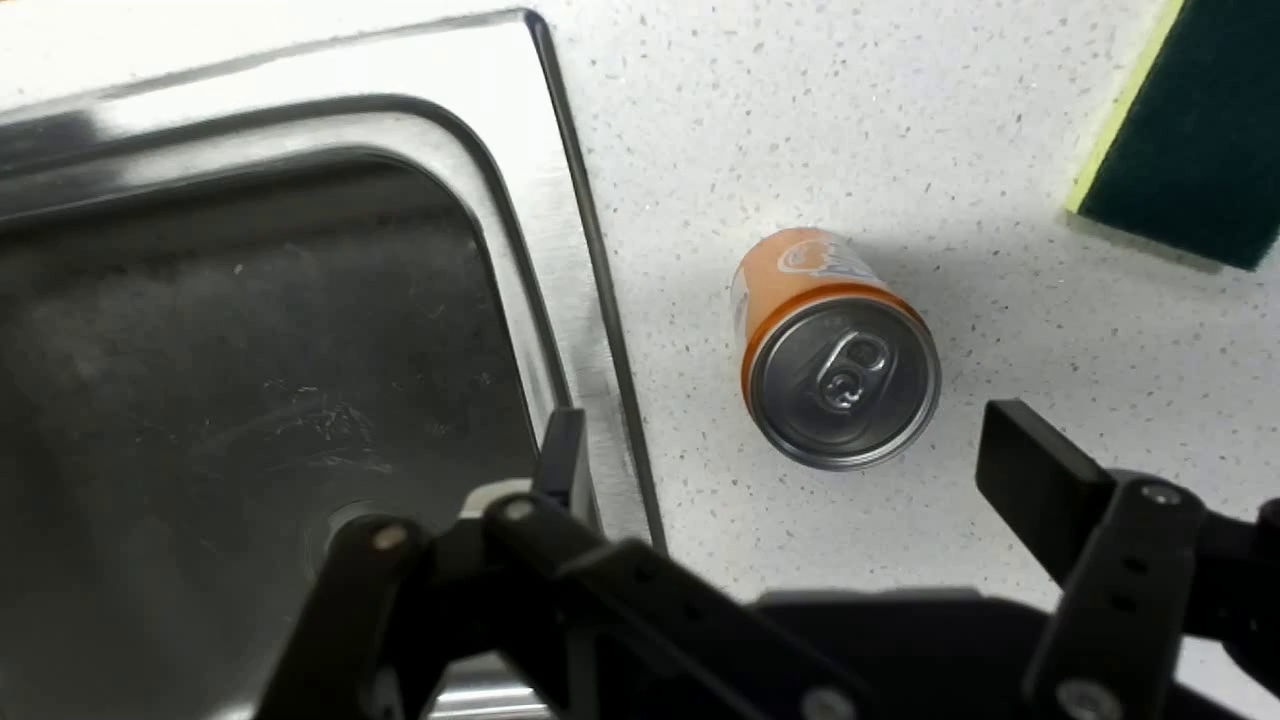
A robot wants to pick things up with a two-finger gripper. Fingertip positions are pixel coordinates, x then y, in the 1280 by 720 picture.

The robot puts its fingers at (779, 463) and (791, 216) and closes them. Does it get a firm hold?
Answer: Yes

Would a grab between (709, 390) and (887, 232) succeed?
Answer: Yes

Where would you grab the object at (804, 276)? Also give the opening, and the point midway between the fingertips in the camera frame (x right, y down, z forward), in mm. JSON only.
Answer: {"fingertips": [[716, 395], [942, 295]], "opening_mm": 78, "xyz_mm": [58, -2, 236]}

